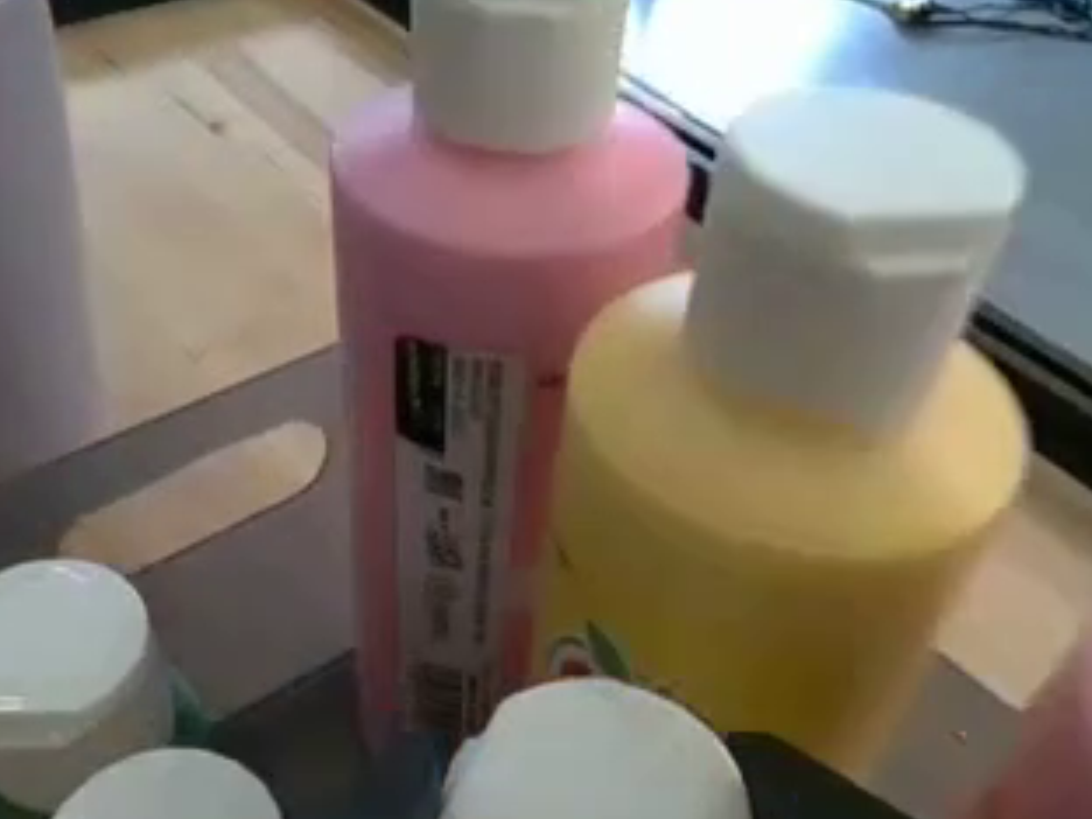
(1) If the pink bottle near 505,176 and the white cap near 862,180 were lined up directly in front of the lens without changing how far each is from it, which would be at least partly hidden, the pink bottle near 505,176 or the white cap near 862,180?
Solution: the pink bottle
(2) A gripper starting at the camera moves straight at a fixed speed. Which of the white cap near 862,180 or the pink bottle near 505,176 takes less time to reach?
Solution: the white cap
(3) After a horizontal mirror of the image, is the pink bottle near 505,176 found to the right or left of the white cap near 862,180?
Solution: right
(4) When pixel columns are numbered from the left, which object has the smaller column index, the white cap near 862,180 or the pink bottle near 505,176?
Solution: the pink bottle
